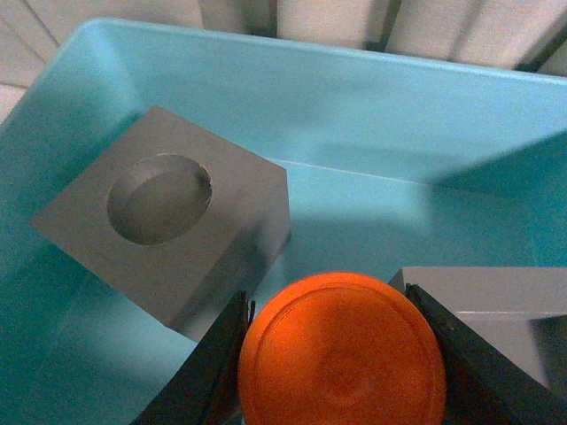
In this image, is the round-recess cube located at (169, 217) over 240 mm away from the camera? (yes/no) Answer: No.
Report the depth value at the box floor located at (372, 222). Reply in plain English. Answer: The box floor located at (372, 222) appears at a camera distance of 25.7 cm.
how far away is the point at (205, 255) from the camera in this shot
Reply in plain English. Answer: Measured from the camera, the point at (205, 255) is 15.8 cm away.
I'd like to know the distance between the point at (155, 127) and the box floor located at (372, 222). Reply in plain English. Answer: The Euclidean distance from the point at (155, 127) to the box floor located at (372, 222) measures 15.9 cm.
